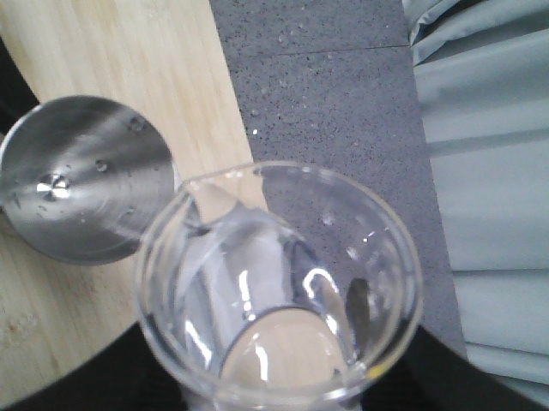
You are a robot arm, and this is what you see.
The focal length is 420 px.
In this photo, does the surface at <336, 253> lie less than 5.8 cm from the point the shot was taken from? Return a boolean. False
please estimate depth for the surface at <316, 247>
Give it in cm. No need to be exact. About 13 cm
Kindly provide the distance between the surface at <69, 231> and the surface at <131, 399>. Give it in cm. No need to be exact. About 7 cm
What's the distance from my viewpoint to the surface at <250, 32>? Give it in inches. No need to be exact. About 14 in
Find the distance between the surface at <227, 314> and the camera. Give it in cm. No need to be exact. About 10 cm
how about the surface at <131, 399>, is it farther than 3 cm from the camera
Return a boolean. True
